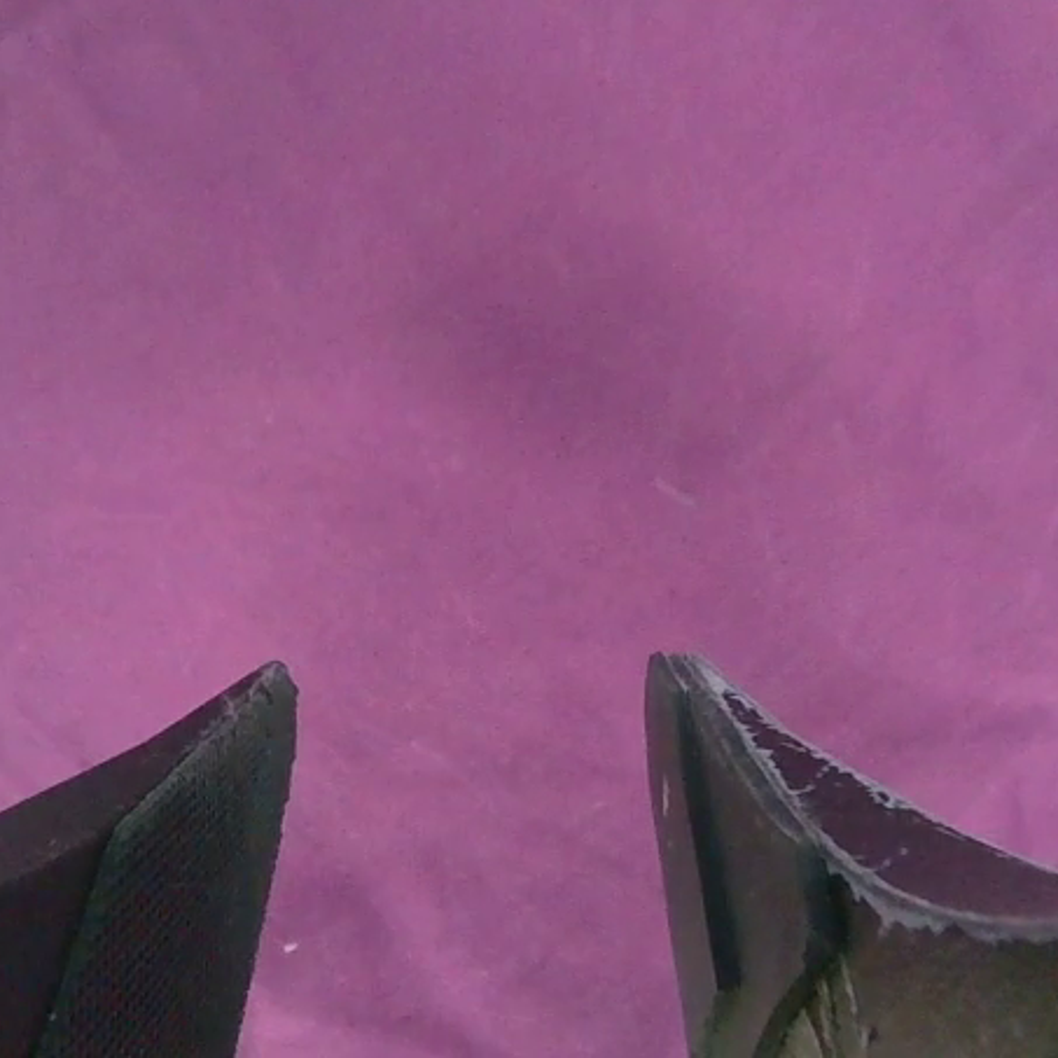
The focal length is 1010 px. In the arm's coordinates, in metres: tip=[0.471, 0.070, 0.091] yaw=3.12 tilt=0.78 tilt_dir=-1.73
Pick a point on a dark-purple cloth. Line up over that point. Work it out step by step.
Dark-purple cloth: at (451, 321)
Going straight down, the gripper lands at: (453, 592)
Error right in the picture ≈ 0.000 m
Error up in the picture ≈ 0.059 m
Picture right, in the arm's axes = (cos(yaw), sin(yaw)) = (cos(3.12), sin(3.12)) = (-1.000, 0.022)
Picture up, in the arm's axes = (-sin(yaw), cos(yaw)) = (-0.022, -1.000)
Move = error right × picture right + error up × picture up = 0.000 × (-1.000, 0.022) + 0.059 × (-0.022, -1.000) = (-0.001, -0.059) m
Target = tip + move = (0.471, 0.070) + (-0.001, -0.059) = (0.470, 0.011) m
Distance to move = √((-0.001)² + (-0.059)²) = 0.059 m
Lined up before the move (within 0.02 m)? 0.059 ≥ 0.02, so no
